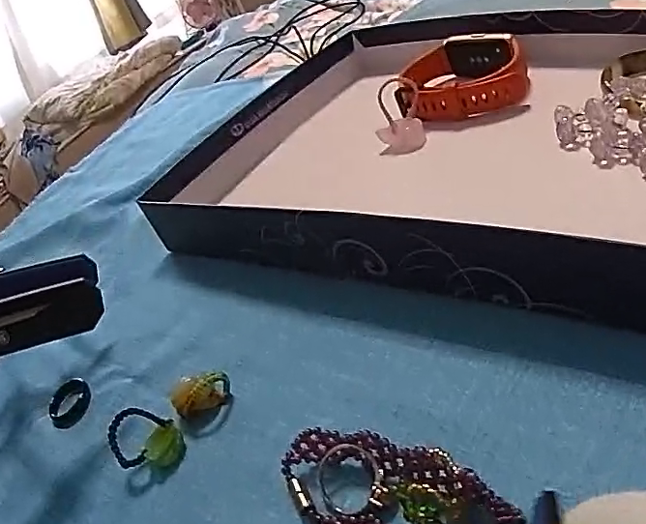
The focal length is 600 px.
> Of the two, the spot at <318, 495> and the spot at <533, 100>, which is closest to the camera?
Depth-wise, of the spot at <318, 495> and the spot at <533, 100>, the nearer is the spot at <318, 495>.
> Of the two, the spot at <132, 369> and the spot at <549, 436>, which is closest to the camera?
Depth-wise, of the spot at <132, 369> and the spot at <549, 436>, the nearer is the spot at <549, 436>.
> Of the two, the spot at <132, 136> and the spot at <371, 451>, which is closest to the camera?
Depth-wise, of the spot at <132, 136> and the spot at <371, 451>, the nearer is the spot at <371, 451>.
> From the camera's point of view, is the spot at <594, 164> more than 40 cm away? Return a boolean.
false
